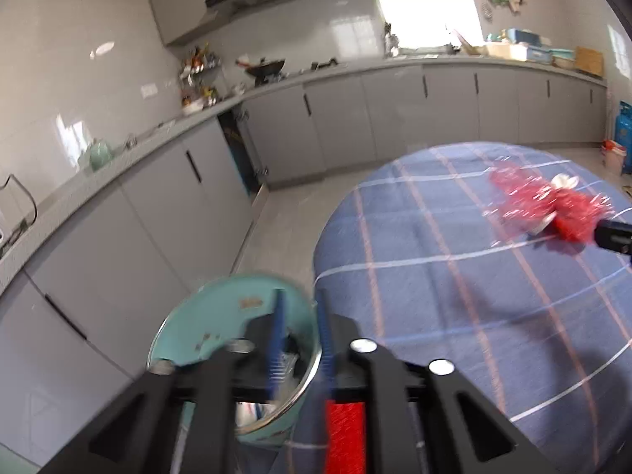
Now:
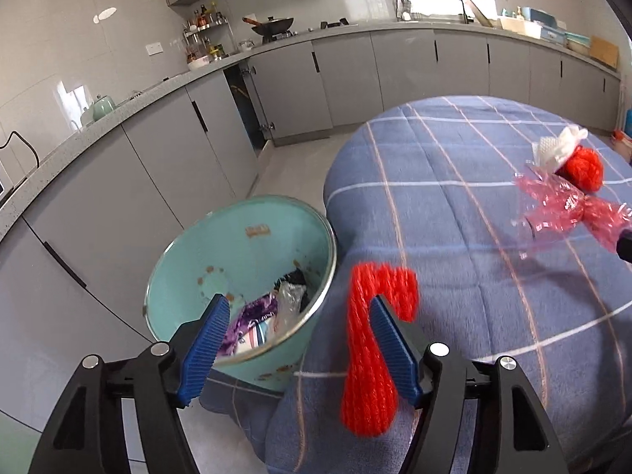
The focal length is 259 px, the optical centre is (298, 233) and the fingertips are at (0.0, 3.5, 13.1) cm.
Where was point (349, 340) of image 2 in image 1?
[328, 426]
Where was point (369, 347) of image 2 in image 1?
[344, 435]
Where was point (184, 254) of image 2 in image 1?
[183, 324]
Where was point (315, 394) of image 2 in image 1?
[303, 461]
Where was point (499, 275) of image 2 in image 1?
[473, 359]
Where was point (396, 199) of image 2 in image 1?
[378, 283]
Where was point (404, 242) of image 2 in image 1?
[384, 333]
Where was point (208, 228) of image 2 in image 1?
[204, 301]
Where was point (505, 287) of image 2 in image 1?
[478, 371]
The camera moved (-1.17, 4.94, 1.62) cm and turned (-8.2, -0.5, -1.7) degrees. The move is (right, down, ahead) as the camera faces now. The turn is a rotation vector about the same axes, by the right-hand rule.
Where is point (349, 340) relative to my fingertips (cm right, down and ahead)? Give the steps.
Same point in image 1: (328, 426)
Lens distortion: too large to triangulate
Estimated depth: about 14.2 cm
Right of the camera: about 3.0 cm
Down from the camera: about 6.3 cm
From the fingertips = (right, down, depth) - fingertips = (3.0, 6.3, 14.2) - (0.0, 3.5, 13.1) = (3.0, 2.8, 1.1) cm
Would closing now pinch that exact spot? no
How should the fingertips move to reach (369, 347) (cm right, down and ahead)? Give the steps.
Same point in image 1: (344, 435)
Lens distortion: too large to triangulate
Estimated depth: about 13.5 cm
Right of the camera: about 4.1 cm
Down from the camera: about 6.6 cm
From the fingertips = (right, down, depth) - fingertips = (4.1, 6.6, 13.5) - (0.0, 3.5, 13.1) = (4.1, 3.1, 0.4) cm
Would closing now pinch that exact spot? no
